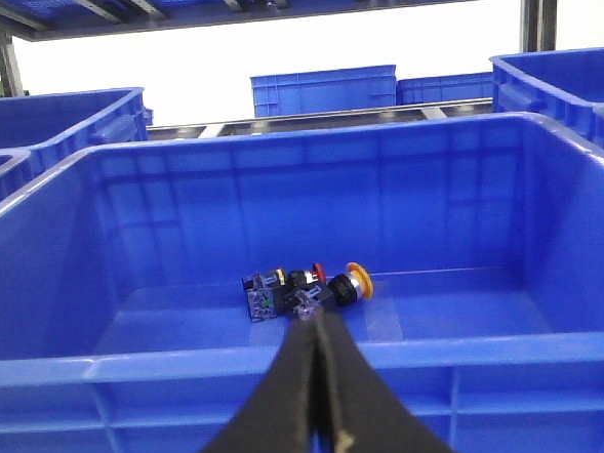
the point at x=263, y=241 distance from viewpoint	0.520 m
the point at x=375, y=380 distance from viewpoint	0.086 m
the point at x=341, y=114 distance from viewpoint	1.159 m
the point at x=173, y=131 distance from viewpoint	1.173 m
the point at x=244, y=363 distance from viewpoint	0.196 m
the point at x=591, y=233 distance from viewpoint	0.360 m
